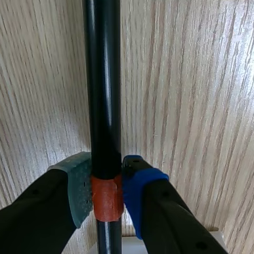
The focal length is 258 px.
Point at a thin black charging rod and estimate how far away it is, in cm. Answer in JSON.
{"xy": [103, 79], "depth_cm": 8.2}
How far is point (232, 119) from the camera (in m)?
0.12
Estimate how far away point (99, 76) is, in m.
0.08
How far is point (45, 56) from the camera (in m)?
0.10
